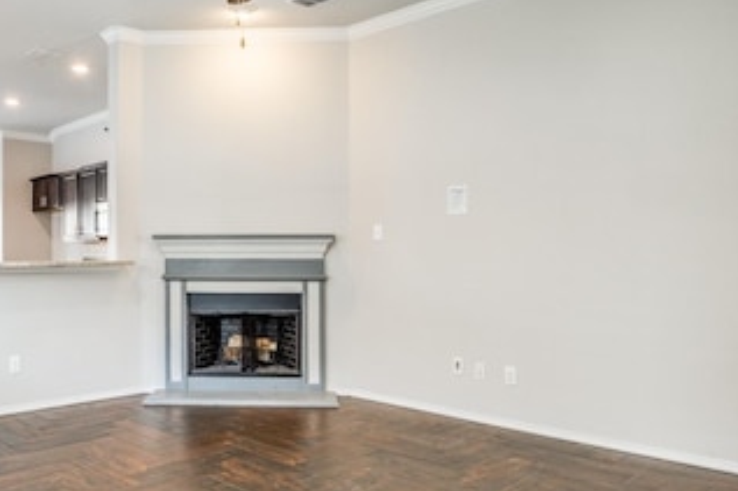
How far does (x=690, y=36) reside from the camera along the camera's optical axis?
3.83 metres

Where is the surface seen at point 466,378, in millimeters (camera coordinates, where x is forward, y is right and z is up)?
(4491, 636, -940)

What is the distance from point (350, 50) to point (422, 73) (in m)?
0.71

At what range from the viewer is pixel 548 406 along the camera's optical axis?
419 centimetres

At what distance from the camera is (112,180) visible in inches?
184

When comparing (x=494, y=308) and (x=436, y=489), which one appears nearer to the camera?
(x=436, y=489)

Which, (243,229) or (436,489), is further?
(243,229)

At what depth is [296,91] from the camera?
16.6 feet

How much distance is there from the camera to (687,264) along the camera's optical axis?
3805 millimetres

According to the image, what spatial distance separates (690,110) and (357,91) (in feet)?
7.50

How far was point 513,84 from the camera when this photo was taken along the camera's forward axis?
4386mm

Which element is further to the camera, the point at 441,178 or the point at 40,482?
the point at 441,178

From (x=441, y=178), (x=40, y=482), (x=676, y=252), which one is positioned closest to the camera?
(x=40, y=482)

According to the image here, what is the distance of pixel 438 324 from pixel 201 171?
7.32 feet

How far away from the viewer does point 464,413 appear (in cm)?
447

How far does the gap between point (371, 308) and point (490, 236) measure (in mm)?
1094

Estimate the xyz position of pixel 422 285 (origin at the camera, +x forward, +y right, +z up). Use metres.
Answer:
(4.71, 0.35, -0.30)

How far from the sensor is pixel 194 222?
16.1ft

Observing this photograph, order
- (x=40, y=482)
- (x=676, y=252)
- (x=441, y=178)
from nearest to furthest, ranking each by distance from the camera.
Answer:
(x=40, y=482)
(x=676, y=252)
(x=441, y=178)

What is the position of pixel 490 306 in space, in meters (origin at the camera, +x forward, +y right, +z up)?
(4.43, 0.78, -0.42)

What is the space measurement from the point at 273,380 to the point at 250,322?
20.7 inches

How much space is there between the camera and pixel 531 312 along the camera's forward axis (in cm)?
428

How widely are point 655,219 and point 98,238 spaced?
214 inches
